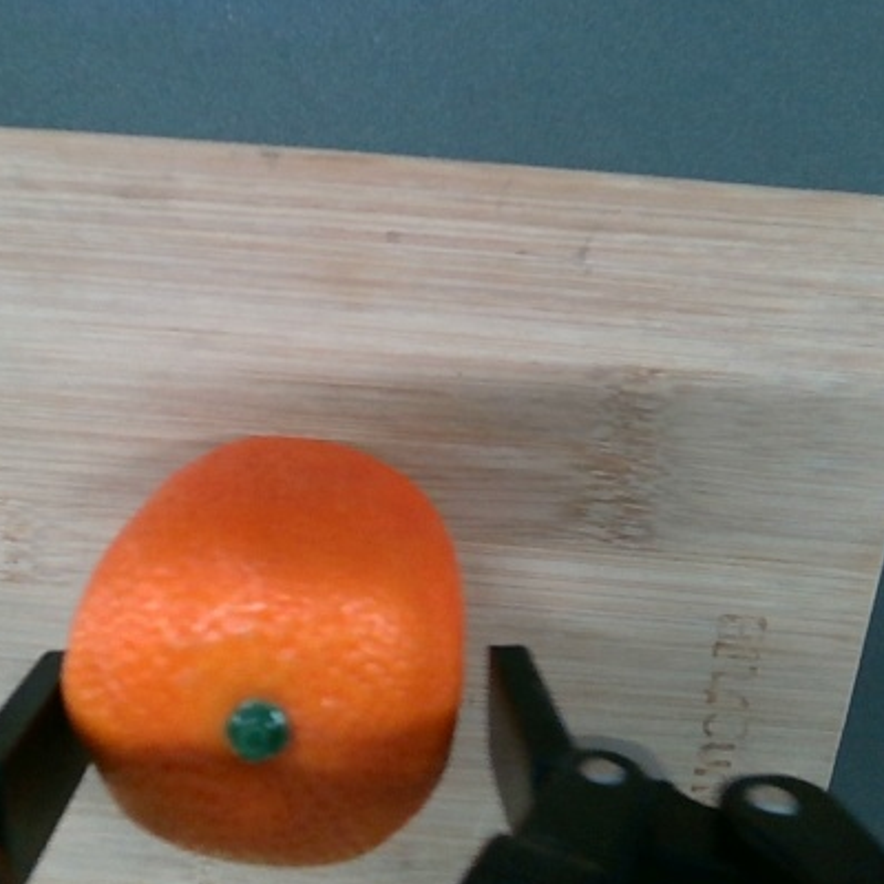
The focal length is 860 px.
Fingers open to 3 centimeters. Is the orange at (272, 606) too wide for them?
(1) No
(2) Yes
2
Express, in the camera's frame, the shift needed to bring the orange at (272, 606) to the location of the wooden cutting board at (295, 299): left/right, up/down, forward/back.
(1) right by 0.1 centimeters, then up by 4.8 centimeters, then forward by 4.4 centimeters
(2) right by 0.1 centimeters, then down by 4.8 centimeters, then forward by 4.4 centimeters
1
